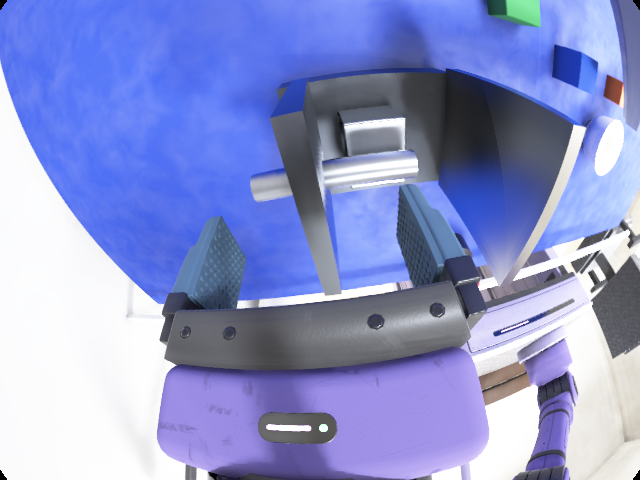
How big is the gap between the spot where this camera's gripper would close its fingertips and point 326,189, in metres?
0.046

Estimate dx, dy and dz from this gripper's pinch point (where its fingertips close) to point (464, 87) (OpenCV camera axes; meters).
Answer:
(0.118, -0.113, 0.005)

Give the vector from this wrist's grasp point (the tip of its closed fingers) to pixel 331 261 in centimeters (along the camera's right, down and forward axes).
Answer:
(1.1, 2.1, 1.3)

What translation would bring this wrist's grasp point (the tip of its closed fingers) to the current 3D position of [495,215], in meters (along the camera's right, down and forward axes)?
(0.134, -0.010, 0.011)

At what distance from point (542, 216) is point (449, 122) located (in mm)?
130

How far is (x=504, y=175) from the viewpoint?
12.2 centimetres

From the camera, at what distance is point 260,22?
15.0 cm

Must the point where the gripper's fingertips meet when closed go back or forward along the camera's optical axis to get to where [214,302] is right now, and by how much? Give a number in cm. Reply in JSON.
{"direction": "back", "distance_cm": 2.9}

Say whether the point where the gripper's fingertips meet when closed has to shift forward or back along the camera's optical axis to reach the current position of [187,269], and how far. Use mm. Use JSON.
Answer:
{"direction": "back", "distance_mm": 35}

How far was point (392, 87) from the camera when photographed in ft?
0.557

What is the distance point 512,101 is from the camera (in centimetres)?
9.1

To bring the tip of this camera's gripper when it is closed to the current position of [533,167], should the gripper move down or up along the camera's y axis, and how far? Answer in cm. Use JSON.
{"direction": "up", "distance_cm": 3.3}

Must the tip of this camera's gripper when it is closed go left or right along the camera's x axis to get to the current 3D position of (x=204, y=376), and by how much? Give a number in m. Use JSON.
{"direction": "left", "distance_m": 0.029}

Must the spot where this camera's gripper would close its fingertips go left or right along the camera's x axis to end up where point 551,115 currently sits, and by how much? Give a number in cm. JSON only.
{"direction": "right", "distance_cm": 12.0}

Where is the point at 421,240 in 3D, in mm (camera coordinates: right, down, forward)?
(41, 0, 89)

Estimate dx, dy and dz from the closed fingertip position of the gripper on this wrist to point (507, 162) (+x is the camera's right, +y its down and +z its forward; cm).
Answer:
(12.7, -4.3, -1.5)

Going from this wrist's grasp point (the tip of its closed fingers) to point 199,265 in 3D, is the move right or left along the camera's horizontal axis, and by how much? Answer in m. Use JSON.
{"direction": "left", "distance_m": 0.051}

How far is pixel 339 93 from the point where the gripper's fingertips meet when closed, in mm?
127

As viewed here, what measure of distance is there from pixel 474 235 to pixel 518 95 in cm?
12.6

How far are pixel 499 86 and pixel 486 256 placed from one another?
0.131 metres
